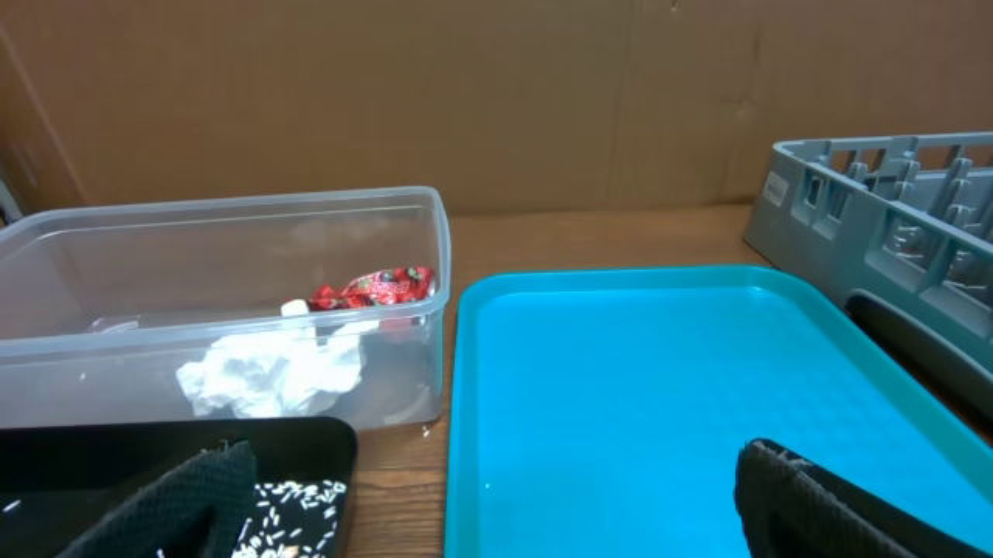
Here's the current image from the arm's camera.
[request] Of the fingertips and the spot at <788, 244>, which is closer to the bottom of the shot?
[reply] The fingertips
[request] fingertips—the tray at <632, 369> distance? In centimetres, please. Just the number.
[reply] 28.9
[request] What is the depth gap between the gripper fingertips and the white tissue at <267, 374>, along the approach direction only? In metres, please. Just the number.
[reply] 0.157
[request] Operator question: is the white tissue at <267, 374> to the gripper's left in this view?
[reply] Yes
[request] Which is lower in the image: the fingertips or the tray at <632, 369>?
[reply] The fingertips
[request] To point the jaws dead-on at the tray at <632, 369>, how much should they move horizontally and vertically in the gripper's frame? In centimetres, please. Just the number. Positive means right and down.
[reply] (9.8, 14.6)
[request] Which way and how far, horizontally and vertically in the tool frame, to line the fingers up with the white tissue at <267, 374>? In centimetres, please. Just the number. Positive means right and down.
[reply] (-12.8, 9.7)
